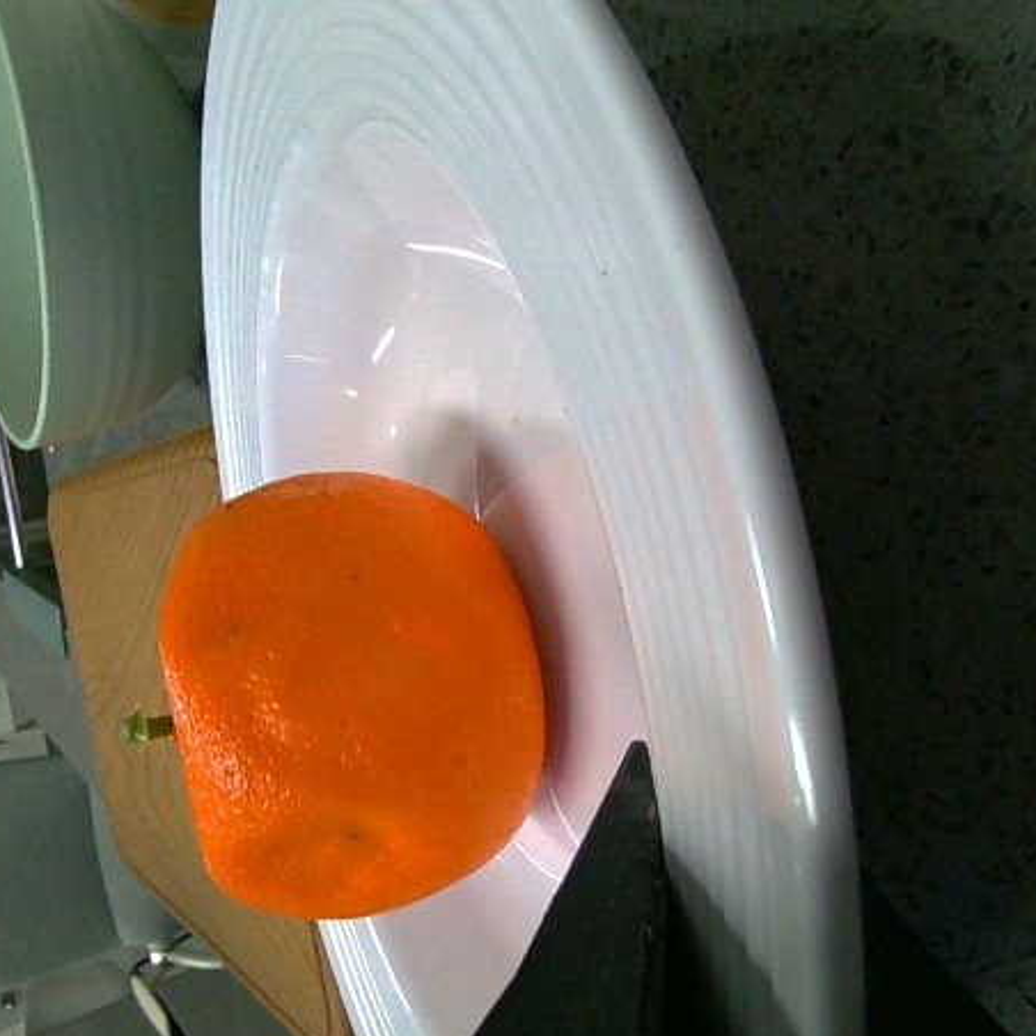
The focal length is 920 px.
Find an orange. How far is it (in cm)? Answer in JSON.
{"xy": [349, 642], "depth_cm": 13.2}
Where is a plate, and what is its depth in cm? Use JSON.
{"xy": [546, 250], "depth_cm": 7.5}
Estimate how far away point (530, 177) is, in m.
0.07
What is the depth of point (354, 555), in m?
0.14
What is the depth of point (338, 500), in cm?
14.3
